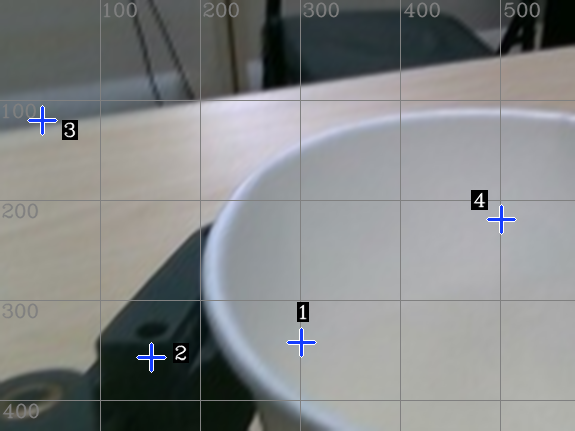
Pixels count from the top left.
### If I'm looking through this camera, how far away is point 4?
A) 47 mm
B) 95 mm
B

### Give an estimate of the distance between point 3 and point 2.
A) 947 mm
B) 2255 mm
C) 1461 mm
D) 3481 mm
C

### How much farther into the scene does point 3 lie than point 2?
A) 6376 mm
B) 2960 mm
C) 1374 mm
C

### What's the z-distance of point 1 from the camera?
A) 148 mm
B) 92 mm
B

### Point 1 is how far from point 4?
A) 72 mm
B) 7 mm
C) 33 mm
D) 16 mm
C

